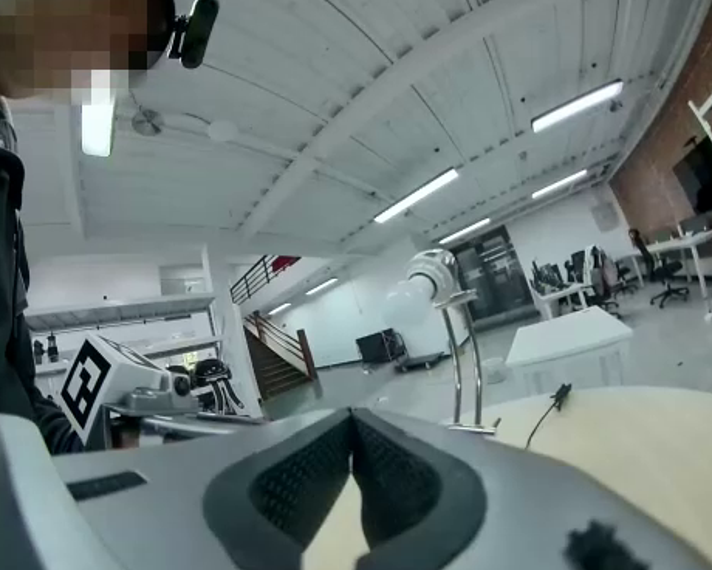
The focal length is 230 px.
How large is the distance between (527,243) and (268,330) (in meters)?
6.485

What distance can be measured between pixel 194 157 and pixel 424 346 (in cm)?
496.5

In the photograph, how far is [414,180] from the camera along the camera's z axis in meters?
3.199

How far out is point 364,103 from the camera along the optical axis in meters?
1.617

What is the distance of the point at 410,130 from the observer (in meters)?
2.203

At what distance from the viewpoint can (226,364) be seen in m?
2.085

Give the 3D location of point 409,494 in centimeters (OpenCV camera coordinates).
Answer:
(1.9, 7.4, 6.4)

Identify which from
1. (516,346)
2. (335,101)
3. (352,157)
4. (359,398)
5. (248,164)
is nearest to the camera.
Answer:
(516,346)

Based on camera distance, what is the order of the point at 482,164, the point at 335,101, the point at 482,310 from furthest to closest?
the point at 482,310, the point at 482,164, the point at 335,101

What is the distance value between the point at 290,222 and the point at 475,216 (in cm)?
388.4

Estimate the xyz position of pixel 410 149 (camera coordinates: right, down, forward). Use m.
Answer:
(0.648, -1.612, 2.522)

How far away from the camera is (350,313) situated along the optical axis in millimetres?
5270

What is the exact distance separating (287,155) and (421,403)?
3.248 meters

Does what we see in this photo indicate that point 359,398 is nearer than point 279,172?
No

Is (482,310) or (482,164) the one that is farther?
(482,310)

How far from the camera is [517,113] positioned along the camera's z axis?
84.03 inches

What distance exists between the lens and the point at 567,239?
13.548ft

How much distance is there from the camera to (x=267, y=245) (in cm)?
332.4

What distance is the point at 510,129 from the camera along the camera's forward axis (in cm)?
241.5

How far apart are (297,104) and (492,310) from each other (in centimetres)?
554.5

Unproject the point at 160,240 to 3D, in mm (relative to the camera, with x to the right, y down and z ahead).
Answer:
(-2246, -526, 2204)

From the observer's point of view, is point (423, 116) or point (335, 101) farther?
point (423, 116)

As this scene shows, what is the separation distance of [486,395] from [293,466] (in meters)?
2.960
